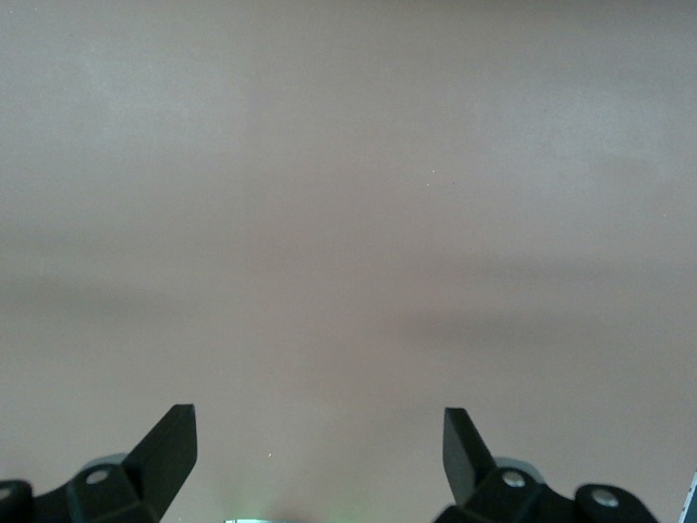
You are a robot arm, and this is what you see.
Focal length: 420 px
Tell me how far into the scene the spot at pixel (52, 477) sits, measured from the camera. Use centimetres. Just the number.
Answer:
64.6
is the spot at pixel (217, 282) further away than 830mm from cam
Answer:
no
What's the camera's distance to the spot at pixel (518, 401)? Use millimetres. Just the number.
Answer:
627
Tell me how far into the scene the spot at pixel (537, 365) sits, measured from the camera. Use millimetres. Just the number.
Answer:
616
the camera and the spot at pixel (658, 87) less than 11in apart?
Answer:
no
